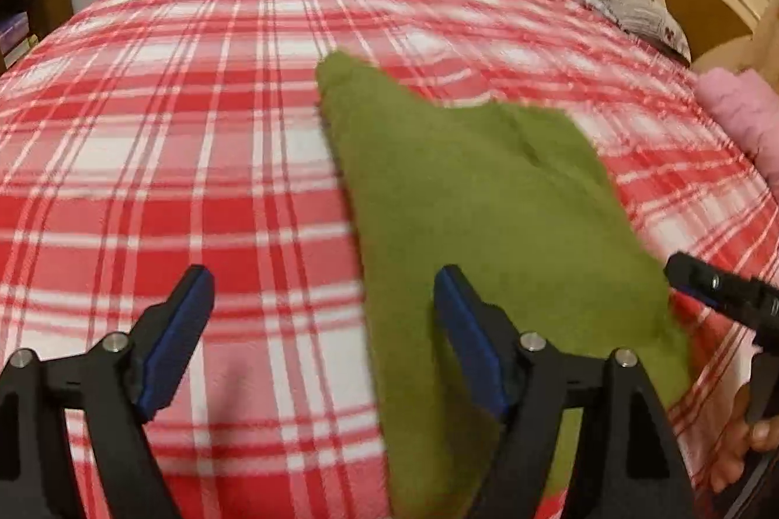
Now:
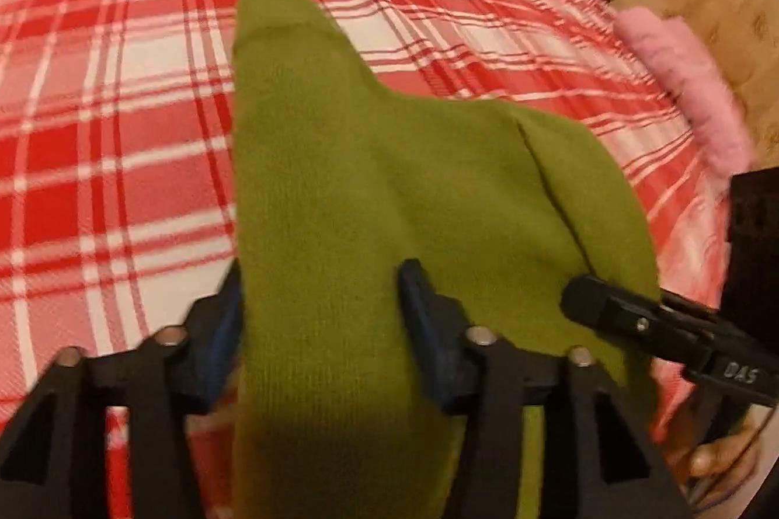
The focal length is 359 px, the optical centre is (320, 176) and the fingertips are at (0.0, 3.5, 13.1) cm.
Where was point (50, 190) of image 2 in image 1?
[229, 251]
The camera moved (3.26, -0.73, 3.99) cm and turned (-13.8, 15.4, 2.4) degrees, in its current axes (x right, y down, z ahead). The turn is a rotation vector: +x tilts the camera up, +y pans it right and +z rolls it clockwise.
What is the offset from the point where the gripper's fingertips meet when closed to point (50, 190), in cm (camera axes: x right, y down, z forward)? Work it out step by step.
Match in image 1: (229, 251)
Lens distortion: too large to triangulate
Depth by eye ≈ 14.2 cm
Right of the camera ≈ -13.5 cm
Down from the camera ≈ 0.7 cm
Offset = (right, down, depth) - fingertips = (-13.5, 0.7, 14.2) - (0.0, 3.5, 13.1) = (-13.5, -2.8, 1.1) cm
Is that point where the fingertips would close? no
